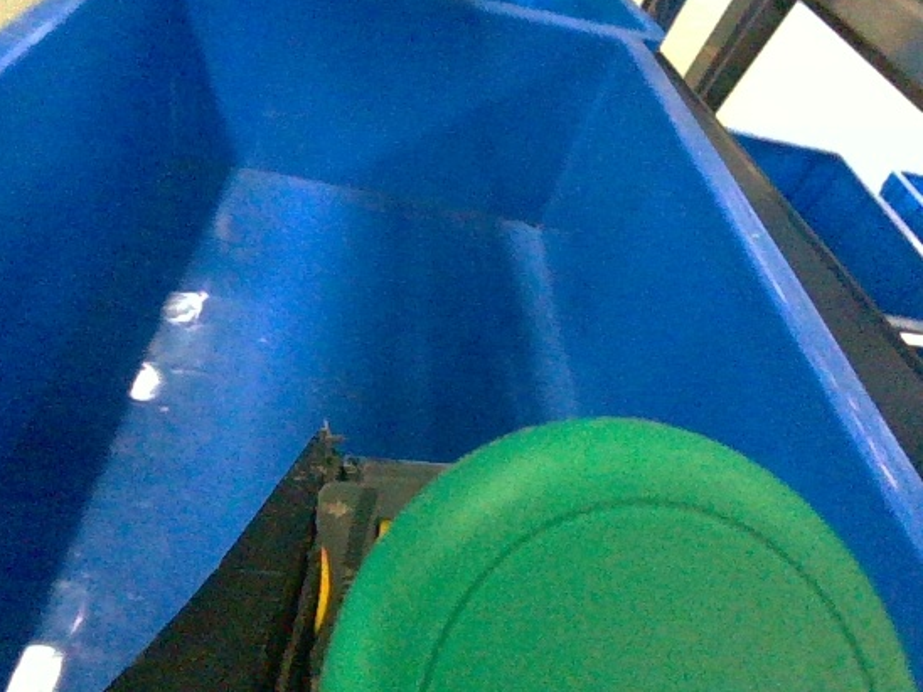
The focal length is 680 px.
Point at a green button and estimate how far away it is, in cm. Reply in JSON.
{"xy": [622, 576], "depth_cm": 6.0}
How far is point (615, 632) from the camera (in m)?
0.06
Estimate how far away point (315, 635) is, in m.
0.07
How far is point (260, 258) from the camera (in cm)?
48.0
